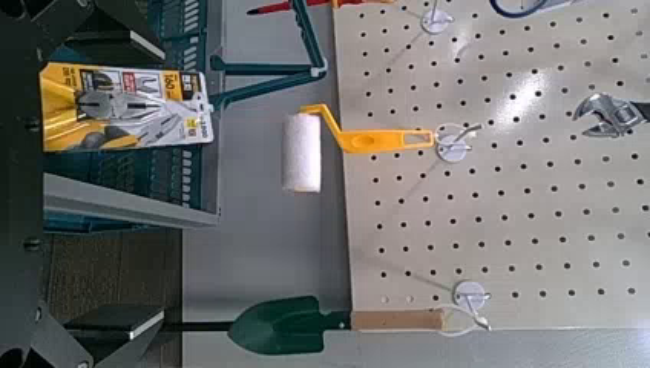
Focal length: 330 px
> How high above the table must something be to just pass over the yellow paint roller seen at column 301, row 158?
14.1 cm.
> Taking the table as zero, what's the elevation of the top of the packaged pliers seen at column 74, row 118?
25.3 cm.
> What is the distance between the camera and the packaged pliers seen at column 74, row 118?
26.6 cm.
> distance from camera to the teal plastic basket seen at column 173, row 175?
33.1 cm.
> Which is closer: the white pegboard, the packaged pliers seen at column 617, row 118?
The packaged pliers.
